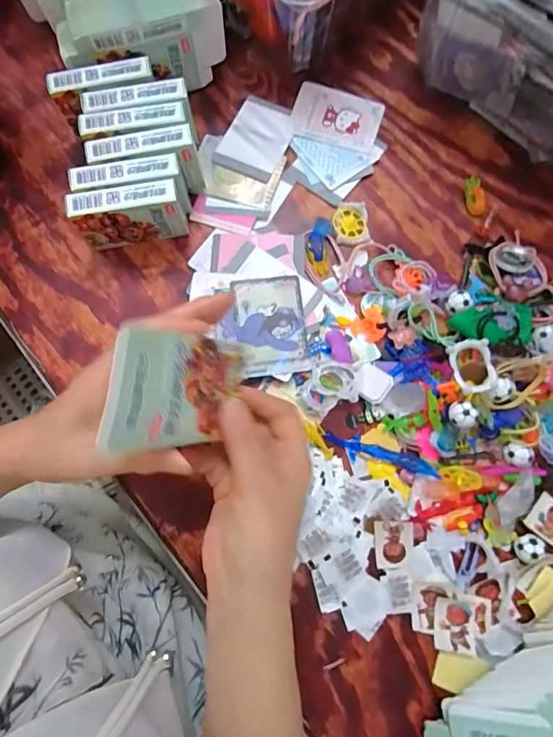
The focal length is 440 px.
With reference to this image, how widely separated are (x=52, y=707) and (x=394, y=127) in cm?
52.2

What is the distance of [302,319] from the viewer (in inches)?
15.52

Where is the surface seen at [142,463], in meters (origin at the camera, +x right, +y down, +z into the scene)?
(-0.080, 0.057, 0.264)

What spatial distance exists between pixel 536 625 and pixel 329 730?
0.175m

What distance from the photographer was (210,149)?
435 millimetres

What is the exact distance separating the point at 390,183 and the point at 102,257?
291 mm

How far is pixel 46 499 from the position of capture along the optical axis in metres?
0.423

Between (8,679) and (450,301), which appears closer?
(8,679)

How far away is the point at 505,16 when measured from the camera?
1.118ft

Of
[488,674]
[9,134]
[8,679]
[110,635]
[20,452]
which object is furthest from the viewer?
[9,134]

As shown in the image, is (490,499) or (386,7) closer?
(490,499)

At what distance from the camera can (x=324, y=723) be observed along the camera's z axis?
35.2cm

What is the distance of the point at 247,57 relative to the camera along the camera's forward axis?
1.483 feet

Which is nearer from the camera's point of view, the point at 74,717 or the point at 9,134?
the point at 74,717

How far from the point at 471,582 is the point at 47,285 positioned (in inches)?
17.72

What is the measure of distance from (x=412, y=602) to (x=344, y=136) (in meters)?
0.428

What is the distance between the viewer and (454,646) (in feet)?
1.173

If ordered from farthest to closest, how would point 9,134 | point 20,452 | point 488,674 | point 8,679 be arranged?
point 9,134 → point 488,674 → point 20,452 → point 8,679

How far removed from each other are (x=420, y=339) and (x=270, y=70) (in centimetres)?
31.8

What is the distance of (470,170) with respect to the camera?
1.435 ft

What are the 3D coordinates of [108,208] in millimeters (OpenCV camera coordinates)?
(-139, -132, 351)

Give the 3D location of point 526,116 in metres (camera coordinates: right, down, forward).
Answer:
(0.233, -0.236, 0.415)

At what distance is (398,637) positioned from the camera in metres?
0.365
